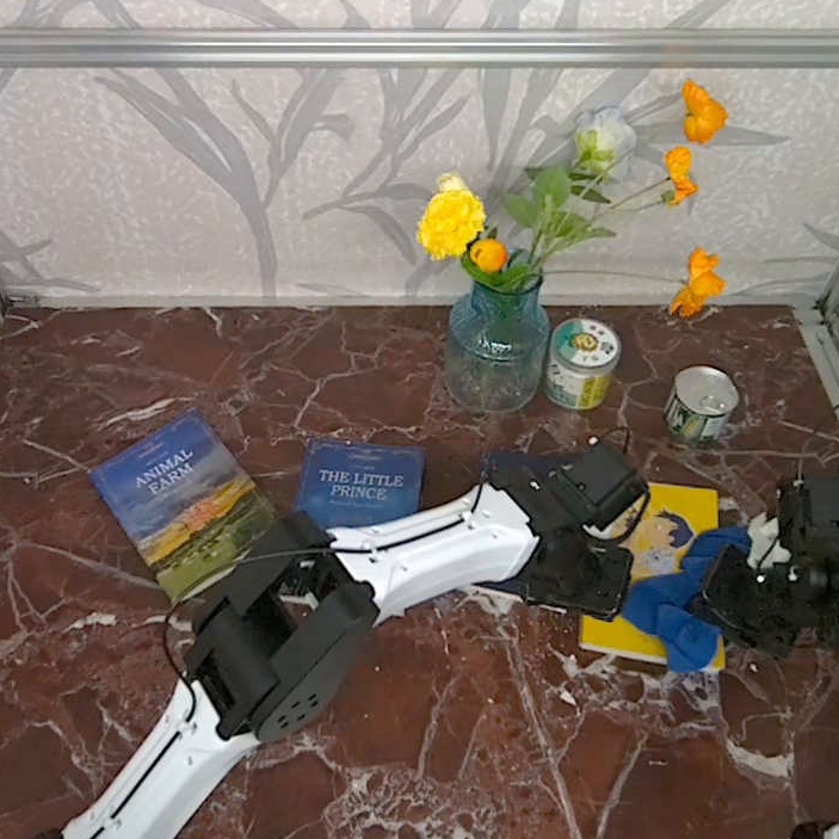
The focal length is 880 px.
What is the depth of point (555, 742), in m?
0.859
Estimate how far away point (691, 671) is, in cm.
89.4
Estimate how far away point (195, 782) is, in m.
0.604
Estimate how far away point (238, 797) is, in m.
0.824
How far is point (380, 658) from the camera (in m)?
0.916
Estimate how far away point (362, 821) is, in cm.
81.1
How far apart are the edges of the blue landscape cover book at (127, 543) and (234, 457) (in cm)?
15.4
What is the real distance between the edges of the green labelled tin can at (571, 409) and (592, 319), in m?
0.114
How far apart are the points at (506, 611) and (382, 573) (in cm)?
40.7
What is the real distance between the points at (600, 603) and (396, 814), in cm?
27.3
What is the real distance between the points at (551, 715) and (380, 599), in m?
0.400
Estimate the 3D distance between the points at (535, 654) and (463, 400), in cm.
33.5
